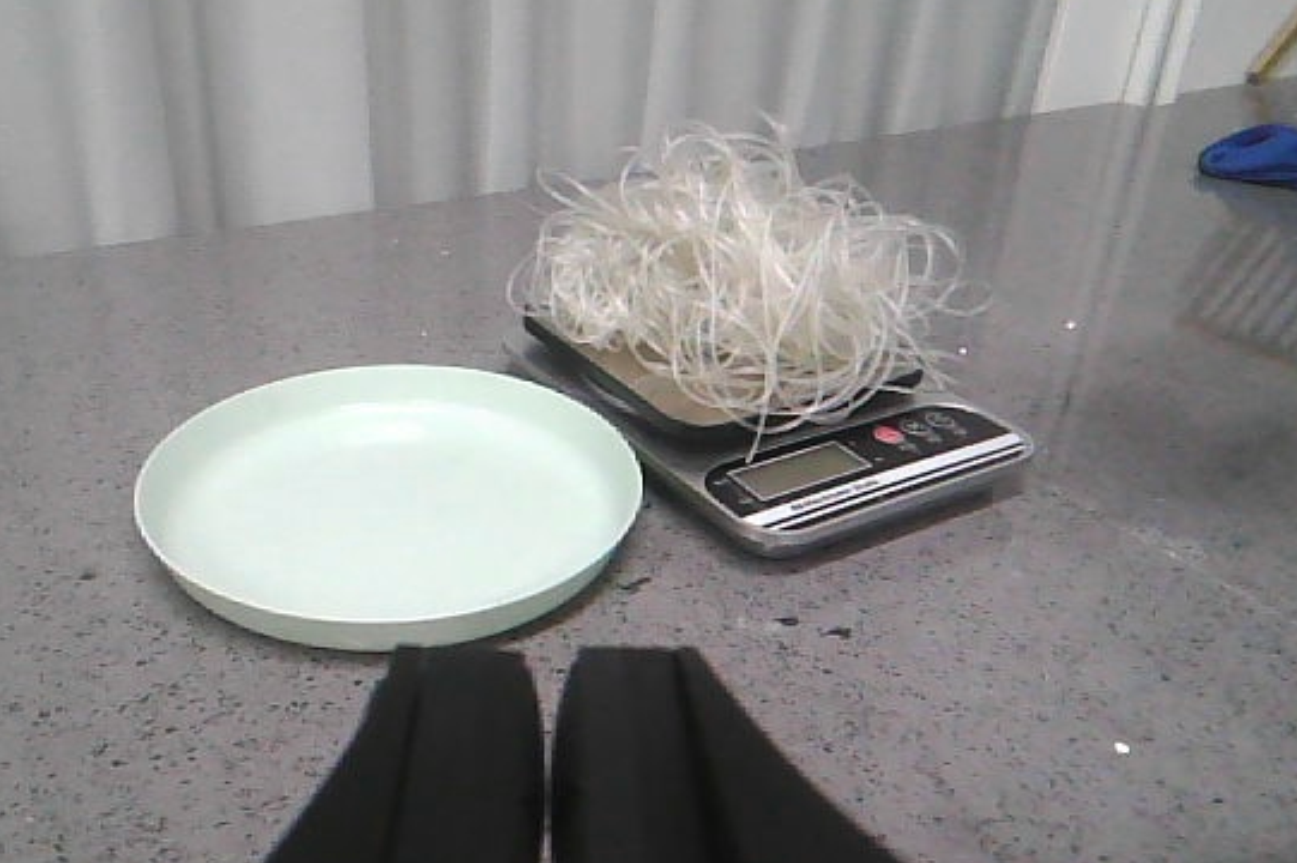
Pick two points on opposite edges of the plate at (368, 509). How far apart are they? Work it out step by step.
Actual span ≈ 18.0 cm
Opposite edges: (141, 527), (640, 485)
Apparent span = √((640 - 141)² + (527 - 485)²) = 501 px
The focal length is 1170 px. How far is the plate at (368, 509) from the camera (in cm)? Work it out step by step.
Distance = focal length · actual span / apparent span = 1170 · 18.0 / 501 = 42.0 cm
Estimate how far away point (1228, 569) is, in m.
0.434
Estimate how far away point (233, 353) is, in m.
0.579
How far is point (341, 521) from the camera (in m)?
0.440
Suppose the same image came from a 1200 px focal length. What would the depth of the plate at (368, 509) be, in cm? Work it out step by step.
Distance = focal length · actual span / apparent span = 1200 · 18.0 / 501 = 43.1 cm
